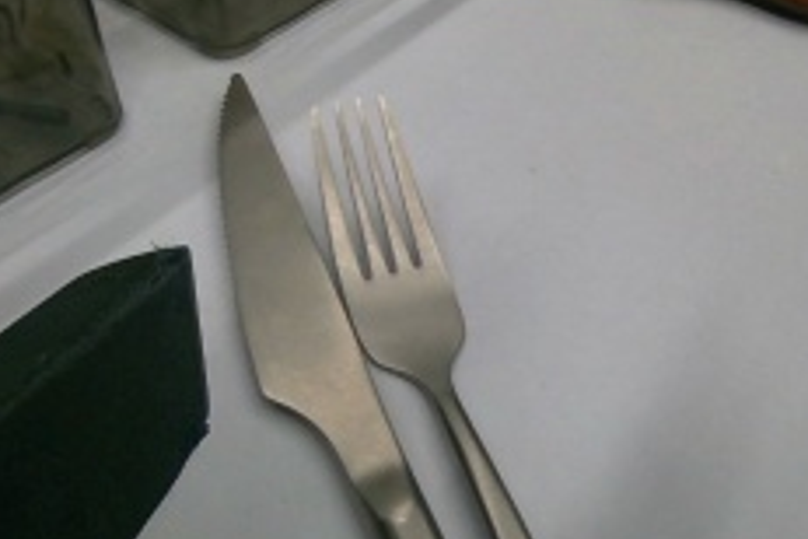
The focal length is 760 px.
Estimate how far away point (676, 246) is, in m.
0.19
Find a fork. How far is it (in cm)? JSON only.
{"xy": [393, 274], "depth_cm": 17.9}
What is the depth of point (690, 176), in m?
0.21
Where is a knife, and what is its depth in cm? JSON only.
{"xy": [316, 383], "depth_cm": 15.1}
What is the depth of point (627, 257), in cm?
18.9
